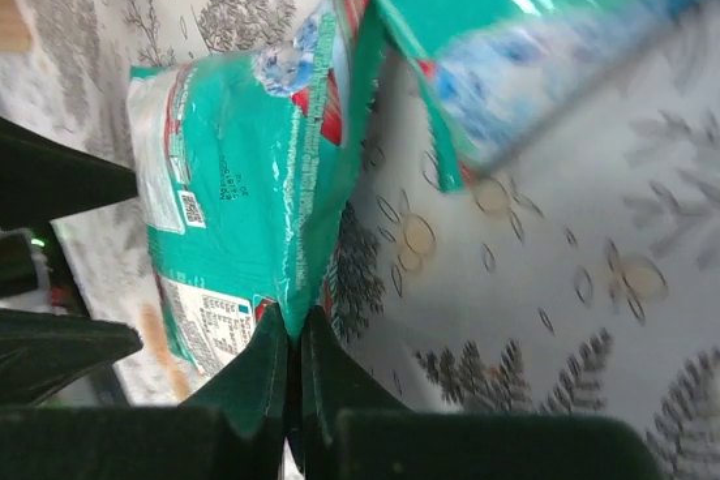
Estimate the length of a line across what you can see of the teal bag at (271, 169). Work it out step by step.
Real size ≈ 7.1 cm
Edge pixels: (250, 54), (301, 330)
Apparent size = √((301 - 250)² + (330 - 54)²) = 281 px
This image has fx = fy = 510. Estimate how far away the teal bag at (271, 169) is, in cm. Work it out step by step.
Depth = focal length × real size / apparent size = 510 × 7.1 / 281 = 12.9 cm
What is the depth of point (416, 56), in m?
0.098
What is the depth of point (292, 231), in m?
0.116
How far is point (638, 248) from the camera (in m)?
0.093
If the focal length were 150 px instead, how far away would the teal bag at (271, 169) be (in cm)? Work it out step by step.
Depth = focal length × real size / apparent size = 150 × 7.1 / 281 = 3.8 cm
